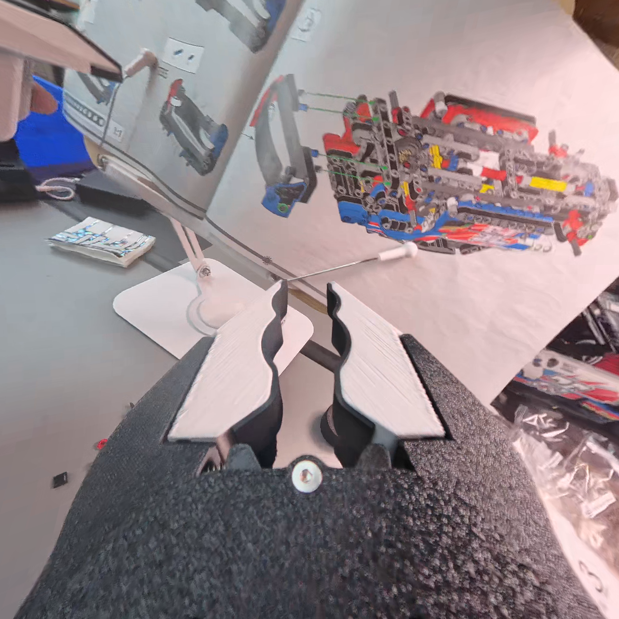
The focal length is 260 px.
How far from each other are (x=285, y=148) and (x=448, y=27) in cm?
10.8

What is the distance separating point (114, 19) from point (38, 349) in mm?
297

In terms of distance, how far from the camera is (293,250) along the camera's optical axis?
176mm

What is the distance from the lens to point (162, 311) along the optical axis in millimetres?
330

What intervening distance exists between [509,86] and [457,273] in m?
0.104

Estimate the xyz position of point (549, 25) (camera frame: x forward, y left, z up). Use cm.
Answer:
(13.7, -12.7, 15.0)

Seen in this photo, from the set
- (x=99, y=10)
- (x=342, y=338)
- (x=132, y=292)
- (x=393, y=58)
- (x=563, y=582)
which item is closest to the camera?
(x=563, y=582)

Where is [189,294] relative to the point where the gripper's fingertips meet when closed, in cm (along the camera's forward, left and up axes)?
(21.0, 16.8, 0.7)

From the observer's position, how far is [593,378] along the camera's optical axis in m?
0.278

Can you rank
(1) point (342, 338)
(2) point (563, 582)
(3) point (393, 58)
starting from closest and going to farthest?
1. (2) point (563, 582)
2. (1) point (342, 338)
3. (3) point (393, 58)

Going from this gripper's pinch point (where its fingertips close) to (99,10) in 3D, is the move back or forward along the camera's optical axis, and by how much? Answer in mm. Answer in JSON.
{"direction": "forward", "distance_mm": 57}

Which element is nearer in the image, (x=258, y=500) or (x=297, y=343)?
(x=258, y=500)

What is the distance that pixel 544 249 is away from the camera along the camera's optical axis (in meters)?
0.161

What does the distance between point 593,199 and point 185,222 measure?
271 mm

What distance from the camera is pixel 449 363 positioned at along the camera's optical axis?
177 mm

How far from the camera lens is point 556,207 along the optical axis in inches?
6.13

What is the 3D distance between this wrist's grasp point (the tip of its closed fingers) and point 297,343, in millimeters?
213

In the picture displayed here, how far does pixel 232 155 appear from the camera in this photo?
0.180m

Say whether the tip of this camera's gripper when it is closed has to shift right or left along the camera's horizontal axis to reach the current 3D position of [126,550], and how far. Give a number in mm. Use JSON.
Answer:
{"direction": "left", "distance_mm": 30}

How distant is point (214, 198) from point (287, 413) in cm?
22.2

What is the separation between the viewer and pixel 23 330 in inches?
10.48

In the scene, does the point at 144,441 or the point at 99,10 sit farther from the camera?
the point at 99,10

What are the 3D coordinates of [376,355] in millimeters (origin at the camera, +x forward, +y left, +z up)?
(86, -22, -15)

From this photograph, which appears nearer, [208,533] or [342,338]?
[208,533]

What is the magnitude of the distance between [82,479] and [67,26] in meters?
0.290

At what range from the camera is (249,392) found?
2.89 inches

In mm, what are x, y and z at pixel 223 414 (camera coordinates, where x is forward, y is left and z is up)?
(67, 22, -27)
